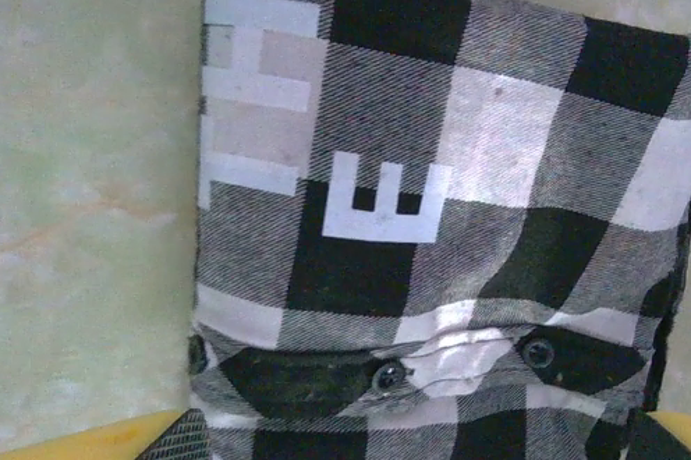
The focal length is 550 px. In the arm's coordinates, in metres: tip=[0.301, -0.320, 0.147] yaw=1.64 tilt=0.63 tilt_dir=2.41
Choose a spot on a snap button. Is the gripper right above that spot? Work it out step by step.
Snap button: pixel (389, 377)
Spot straight below the gripper: (302, 314)
Error right in the picture ≈ 0.029 m
Error up in the picture ≈ -0.024 m
Picture right, in the arm's axes = (cos(yaw), sin(yaw)) = (cos(1.64), sin(1.64)) = (-0.069, 0.998)
Picture up, in the arm's axes = (-sin(yaw), cos(yaw)) = (-0.998, -0.069)
Move = error right * picture right + error up * picture up = 0.029 * (-0.069, 0.998) + (-0.024) * (-0.998, -0.069) = (0.022, 0.031) m
Goal = tip + move = (0.301, -0.320) + (0.022, 0.031) = (0.323, -0.289) m
Distance to move = sqrt(0.022^2 + 0.031^2) = 0.038 m
Lined up (within 0.02 m)? 0.038 >= 0.02, so no
